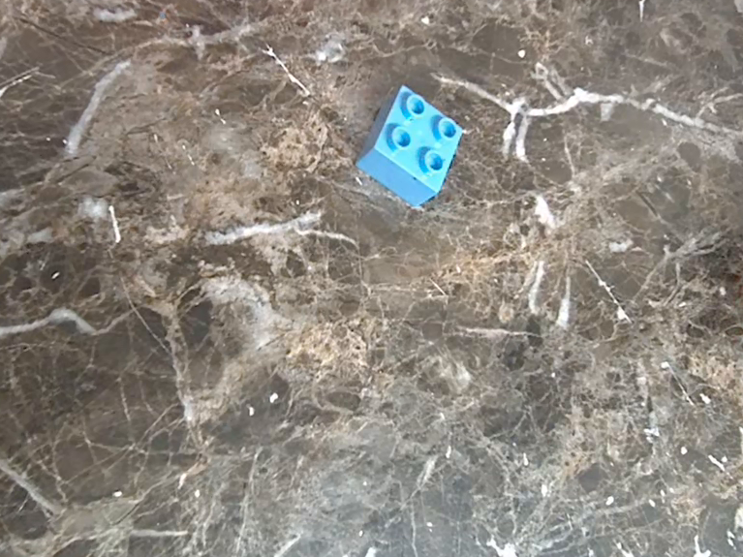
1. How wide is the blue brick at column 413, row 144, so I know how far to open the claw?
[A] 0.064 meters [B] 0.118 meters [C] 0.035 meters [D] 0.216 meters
C
